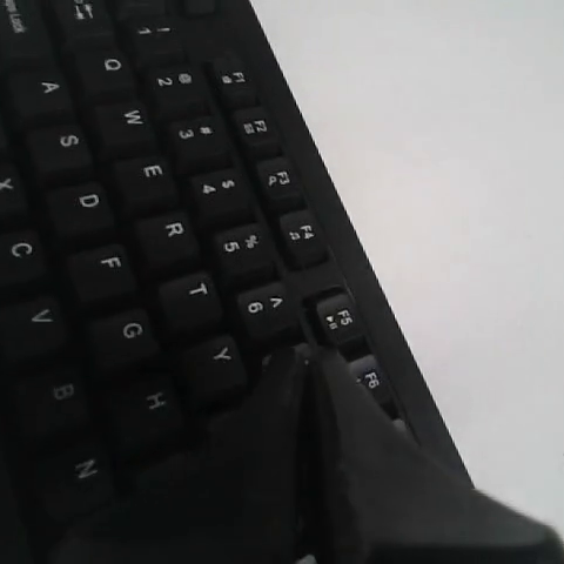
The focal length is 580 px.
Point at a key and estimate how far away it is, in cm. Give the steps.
Pixel: (32, 331)
Edges: (23, 304), (38, 357)
Size in the image = sqrt((38 - 23)**2 + (357 - 304)**2) = 55 px
Actual size ~ 1.4 cm
Distance = focal length * actual size / size in the image = 580 * 1.4 / 55 = 14.8 cm
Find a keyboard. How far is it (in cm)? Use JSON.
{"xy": [139, 229], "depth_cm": 15.6}
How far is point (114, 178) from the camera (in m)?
0.16
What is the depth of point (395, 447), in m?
0.08
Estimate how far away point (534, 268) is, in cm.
23.2
